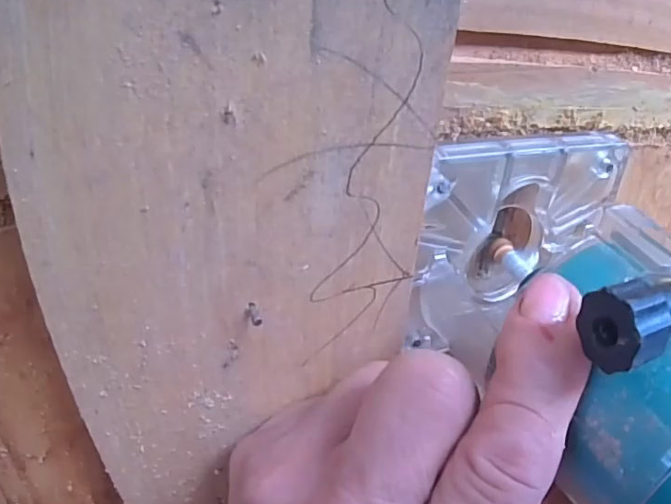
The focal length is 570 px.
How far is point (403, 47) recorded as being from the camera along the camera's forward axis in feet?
0.41

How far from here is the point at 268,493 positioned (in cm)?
13.2

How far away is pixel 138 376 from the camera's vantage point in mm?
146

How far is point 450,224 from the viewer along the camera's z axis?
17.3 cm

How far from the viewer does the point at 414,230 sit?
157 mm

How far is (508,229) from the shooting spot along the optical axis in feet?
0.66

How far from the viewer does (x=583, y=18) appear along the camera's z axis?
0.16 metres

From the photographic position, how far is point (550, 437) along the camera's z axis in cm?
11.3

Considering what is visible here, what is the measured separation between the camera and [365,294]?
0.17 meters
